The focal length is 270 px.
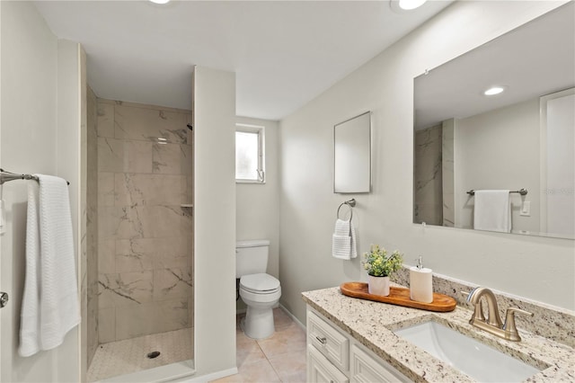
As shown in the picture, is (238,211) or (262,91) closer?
(262,91)

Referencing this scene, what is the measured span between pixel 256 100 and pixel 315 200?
1116mm

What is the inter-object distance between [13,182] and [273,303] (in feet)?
6.61

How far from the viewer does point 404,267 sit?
1.52 meters

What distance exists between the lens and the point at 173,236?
281 cm

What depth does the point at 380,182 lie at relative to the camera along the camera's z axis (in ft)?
5.71

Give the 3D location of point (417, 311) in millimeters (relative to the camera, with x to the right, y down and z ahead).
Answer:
(582, 538, 1222)

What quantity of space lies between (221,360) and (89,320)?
1.14 m

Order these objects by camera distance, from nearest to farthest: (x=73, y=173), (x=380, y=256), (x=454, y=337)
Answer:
(x=454, y=337) → (x=380, y=256) → (x=73, y=173)

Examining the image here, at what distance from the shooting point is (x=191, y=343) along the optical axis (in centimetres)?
249

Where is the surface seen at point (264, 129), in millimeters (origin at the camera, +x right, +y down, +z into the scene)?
(-278, -747, 3309)

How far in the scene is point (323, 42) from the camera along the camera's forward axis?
164 centimetres

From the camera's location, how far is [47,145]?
4.94 feet

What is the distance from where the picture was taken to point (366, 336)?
101 centimetres

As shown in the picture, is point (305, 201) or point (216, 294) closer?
point (216, 294)

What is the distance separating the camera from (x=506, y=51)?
3.60ft

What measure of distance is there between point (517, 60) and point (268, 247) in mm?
2580

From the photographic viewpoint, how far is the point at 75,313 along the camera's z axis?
147 cm

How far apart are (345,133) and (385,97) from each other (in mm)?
449

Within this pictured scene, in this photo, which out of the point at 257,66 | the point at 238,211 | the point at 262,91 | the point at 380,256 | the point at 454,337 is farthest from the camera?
the point at 238,211

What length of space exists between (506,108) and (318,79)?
135 cm

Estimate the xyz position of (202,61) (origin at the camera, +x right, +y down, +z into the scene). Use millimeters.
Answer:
(-595, -910, 1910)

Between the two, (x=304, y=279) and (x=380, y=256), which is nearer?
(x=380, y=256)
